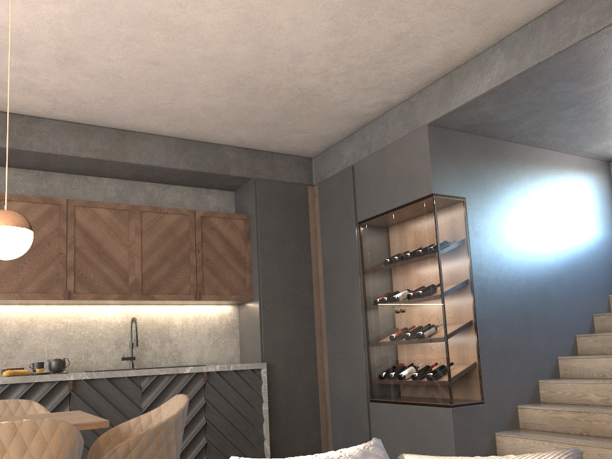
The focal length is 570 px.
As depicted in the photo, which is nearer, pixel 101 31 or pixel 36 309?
pixel 101 31

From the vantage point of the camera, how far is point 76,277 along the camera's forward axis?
4764 mm

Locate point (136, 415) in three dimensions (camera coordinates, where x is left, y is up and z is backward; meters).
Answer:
(1.38, -1.52, -4.55)

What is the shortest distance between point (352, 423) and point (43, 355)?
9.12ft

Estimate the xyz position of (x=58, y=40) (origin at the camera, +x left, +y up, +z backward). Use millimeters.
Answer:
(1570, 1195, -3716)

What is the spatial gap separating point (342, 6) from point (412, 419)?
10.0 feet

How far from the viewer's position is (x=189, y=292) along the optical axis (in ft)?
17.2

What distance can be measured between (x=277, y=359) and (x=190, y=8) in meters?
3.18

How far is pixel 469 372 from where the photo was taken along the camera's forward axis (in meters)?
4.28

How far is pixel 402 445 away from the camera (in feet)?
14.9

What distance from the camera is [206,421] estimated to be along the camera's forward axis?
4.80 m

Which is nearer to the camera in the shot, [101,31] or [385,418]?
[101,31]

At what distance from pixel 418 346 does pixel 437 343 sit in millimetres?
216

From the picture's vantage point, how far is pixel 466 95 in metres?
4.24

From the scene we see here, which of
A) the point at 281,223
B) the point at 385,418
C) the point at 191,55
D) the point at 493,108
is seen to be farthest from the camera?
the point at 281,223

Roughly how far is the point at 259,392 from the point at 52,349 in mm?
1847

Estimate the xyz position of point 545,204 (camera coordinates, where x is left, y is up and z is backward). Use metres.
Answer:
(-2.14, 0.22, -5.15)

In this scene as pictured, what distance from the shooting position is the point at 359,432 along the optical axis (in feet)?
16.4

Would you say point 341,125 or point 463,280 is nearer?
point 463,280

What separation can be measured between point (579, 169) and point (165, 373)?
426cm

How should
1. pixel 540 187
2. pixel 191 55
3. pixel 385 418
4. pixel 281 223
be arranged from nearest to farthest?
1. pixel 191 55
2. pixel 385 418
3. pixel 540 187
4. pixel 281 223

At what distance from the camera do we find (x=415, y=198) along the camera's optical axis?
4638mm

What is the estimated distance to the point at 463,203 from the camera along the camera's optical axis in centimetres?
462
